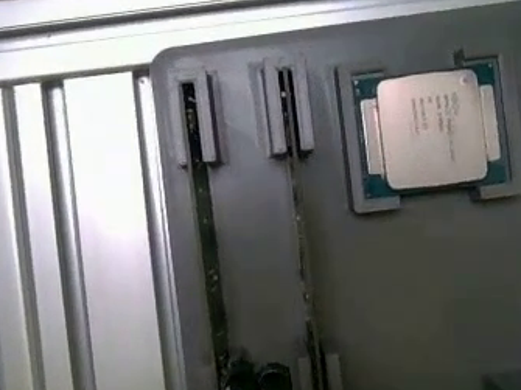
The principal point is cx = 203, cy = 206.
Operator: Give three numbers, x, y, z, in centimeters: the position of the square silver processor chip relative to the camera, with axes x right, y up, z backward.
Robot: (8.4, 3.0, -22.6)
